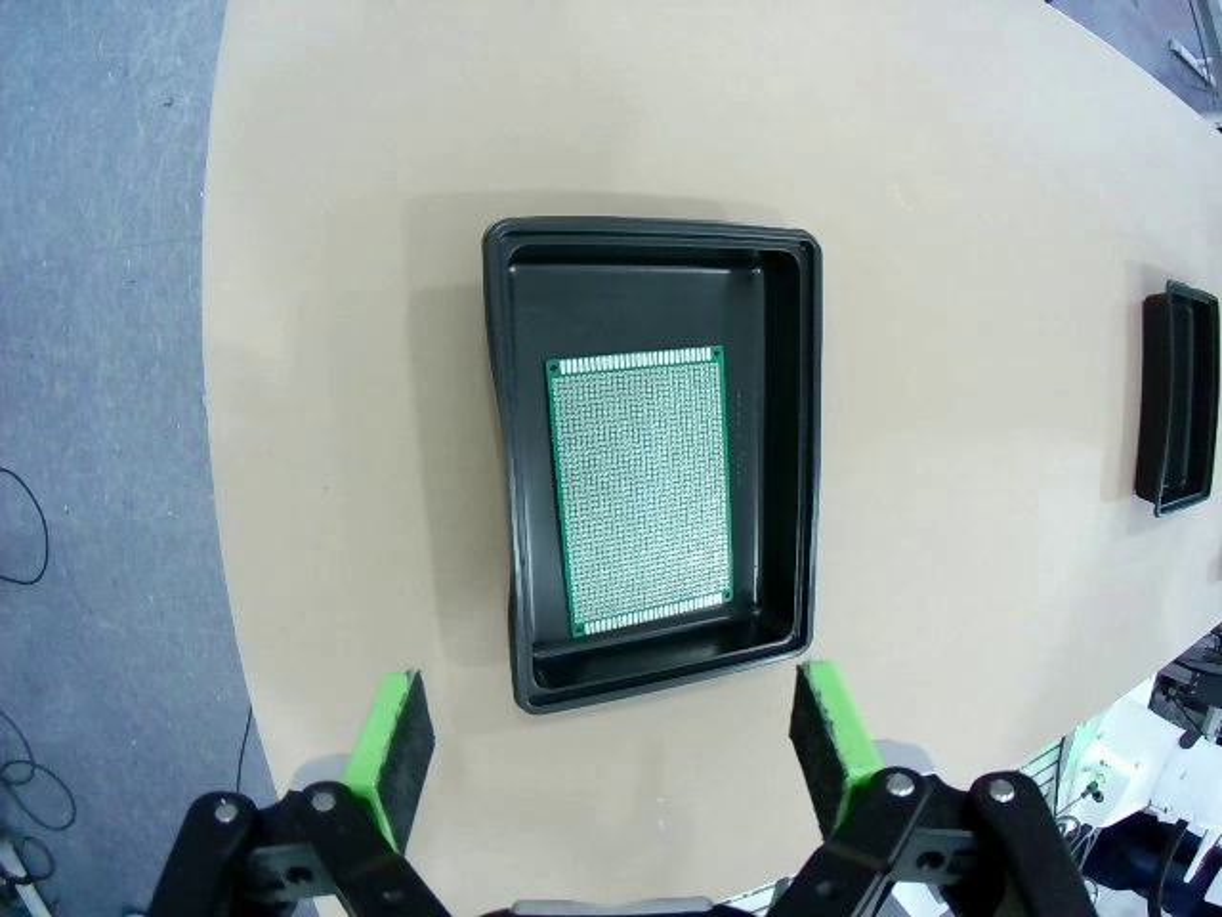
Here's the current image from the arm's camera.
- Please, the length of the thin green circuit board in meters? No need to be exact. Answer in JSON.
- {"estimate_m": 0.12}
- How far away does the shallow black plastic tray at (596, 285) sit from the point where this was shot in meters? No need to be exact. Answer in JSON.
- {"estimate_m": 0.27}
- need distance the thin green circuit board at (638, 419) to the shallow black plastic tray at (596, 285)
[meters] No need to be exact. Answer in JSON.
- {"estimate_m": 0.06}
